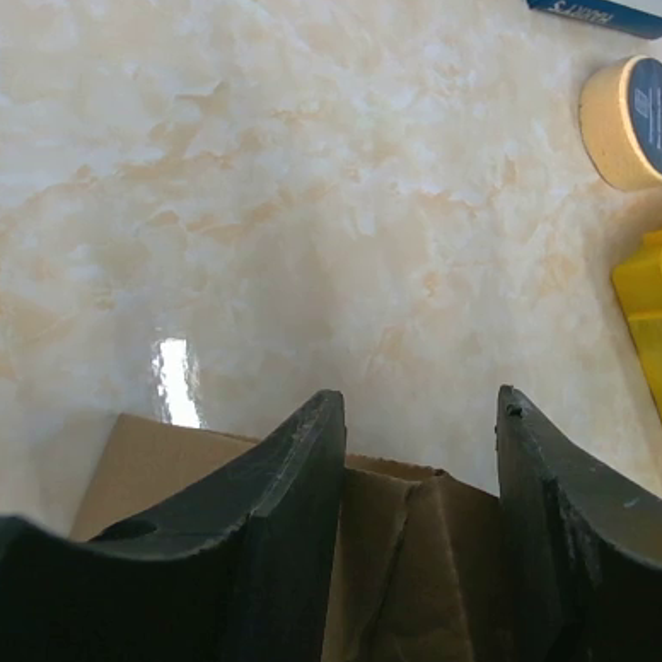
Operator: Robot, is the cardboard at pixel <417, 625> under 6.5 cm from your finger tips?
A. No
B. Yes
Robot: B
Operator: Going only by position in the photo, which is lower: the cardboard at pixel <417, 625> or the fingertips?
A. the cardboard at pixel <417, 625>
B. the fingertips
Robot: A
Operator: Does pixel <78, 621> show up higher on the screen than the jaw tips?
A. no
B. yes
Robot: A
